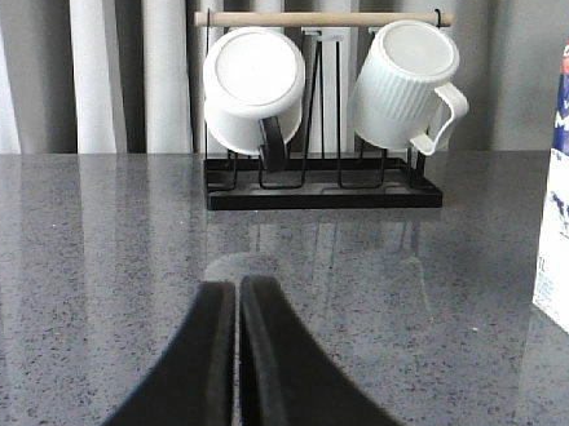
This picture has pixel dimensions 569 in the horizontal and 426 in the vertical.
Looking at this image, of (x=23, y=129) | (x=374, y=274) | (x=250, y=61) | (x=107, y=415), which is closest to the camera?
(x=107, y=415)

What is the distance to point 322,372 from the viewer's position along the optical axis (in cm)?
8.3

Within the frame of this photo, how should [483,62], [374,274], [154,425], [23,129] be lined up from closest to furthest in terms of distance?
[154,425] < [374,274] < [23,129] < [483,62]

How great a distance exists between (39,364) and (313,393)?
312 millimetres

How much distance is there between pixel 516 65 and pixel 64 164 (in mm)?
562

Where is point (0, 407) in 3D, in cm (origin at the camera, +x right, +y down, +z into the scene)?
(-14.0, 9.6, 31.6)

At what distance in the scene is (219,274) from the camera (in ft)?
1.52

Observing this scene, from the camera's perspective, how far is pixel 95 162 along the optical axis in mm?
722

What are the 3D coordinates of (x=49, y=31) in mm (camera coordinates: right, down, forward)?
(-278, -215, 728)

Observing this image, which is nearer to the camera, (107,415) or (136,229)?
(107,415)

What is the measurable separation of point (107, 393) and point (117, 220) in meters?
0.25

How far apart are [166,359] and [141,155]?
69.7 centimetres

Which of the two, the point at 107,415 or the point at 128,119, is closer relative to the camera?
the point at 107,415

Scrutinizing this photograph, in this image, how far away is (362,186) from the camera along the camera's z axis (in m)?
0.63

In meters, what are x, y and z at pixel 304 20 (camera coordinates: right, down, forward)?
(0.019, -0.184, 0.594)

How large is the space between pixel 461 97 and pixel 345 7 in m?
0.26

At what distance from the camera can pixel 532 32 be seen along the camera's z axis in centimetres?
78.1

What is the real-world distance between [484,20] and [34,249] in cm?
60.0

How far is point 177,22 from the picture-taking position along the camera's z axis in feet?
2.35

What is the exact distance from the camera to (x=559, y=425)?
12.71 inches

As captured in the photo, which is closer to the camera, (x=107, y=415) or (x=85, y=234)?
(x=107, y=415)

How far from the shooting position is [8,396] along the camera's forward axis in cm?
32.4

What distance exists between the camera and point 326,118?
2.427 ft
